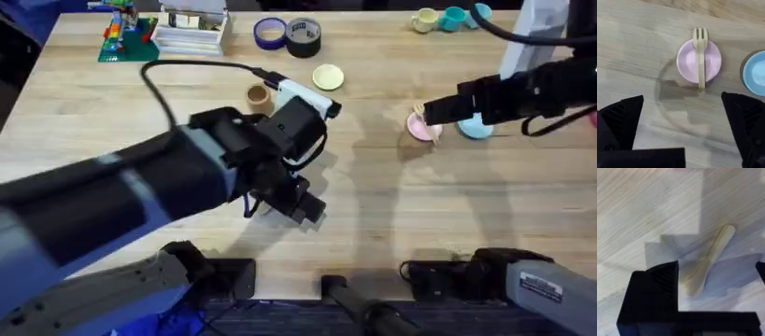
camera to the spot at <621, 35> distance pls
I need it in cm. Round it. Format: JSON Answer: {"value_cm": 32}
Distance of the spot at <755, 39> from the lens, in cm? Round it. Format: JSON Answer: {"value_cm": 30}
I want to know how far the spot at <740, 90> is from the camera. I need it in cm. Round it. Format: JSON Answer: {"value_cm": 31}
i need the depth for the pink plate @ <690, 60>
I need it in cm. Round it. Format: JSON Answer: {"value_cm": 31}
